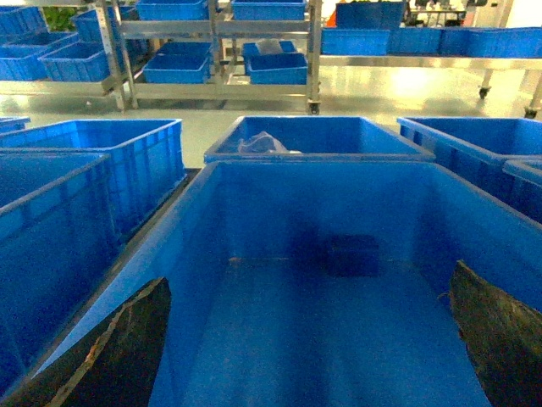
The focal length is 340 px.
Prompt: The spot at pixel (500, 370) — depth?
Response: Approximately 7.8 cm

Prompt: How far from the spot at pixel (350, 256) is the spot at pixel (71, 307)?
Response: Approximately 36.3 cm

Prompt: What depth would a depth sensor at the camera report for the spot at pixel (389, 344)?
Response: Approximately 37.5 cm

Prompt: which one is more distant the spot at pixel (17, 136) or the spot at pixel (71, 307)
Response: The spot at pixel (17, 136)

